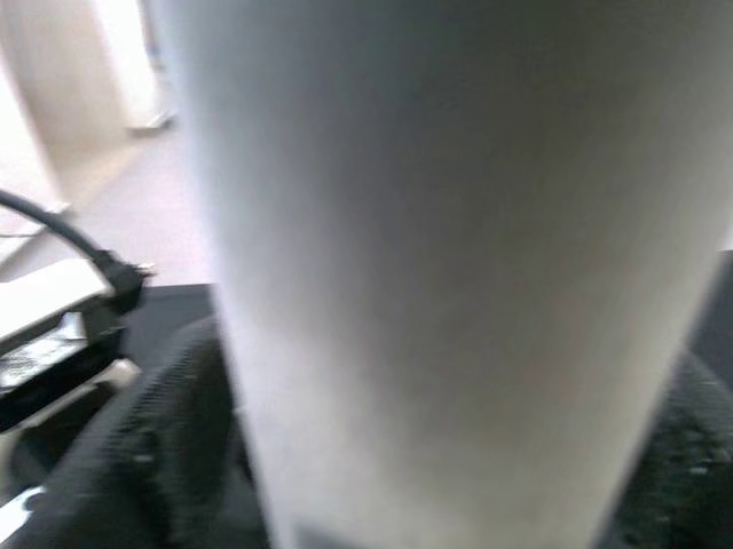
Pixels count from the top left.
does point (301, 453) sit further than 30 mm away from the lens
yep
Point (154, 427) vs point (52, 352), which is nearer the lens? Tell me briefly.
The nearer to the camera, of point (154, 427) and point (52, 352), is point (154, 427).
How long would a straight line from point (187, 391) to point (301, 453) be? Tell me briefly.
The actual distance between point (187, 391) and point (301, 453) is close to 19 mm.
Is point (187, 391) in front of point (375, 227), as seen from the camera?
nope
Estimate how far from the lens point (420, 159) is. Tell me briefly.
Measured from the camera, point (420, 159) is 41 mm away.
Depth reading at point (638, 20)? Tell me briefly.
Point (638, 20) lies at roughly 35 mm from the camera.
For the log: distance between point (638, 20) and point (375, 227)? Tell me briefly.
The actual distance between point (638, 20) and point (375, 227) is close to 27 mm.
